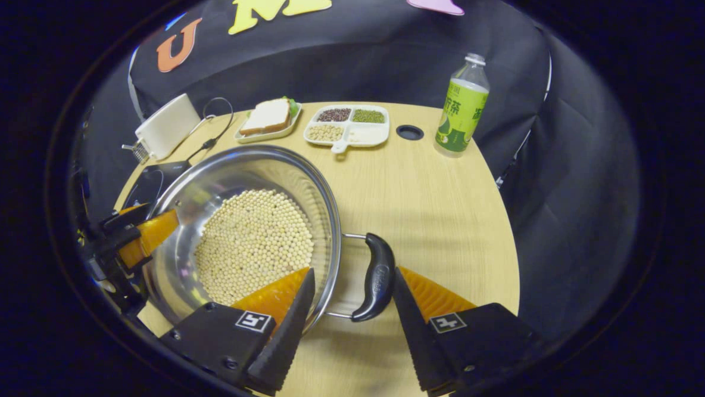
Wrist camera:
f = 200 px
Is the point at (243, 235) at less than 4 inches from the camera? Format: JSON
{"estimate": false}
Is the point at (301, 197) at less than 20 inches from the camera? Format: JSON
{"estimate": true}
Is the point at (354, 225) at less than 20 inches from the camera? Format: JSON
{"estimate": true}
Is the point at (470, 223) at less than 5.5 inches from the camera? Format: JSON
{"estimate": false}
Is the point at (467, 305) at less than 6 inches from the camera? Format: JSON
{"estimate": true}
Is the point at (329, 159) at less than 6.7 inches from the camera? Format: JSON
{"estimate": false}
